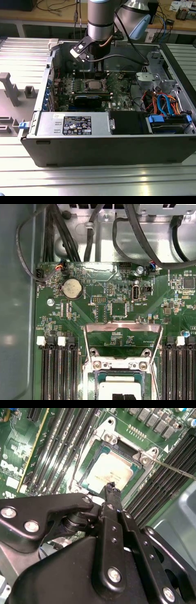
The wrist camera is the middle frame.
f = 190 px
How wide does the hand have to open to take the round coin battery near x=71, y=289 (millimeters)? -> approx. 20 mm
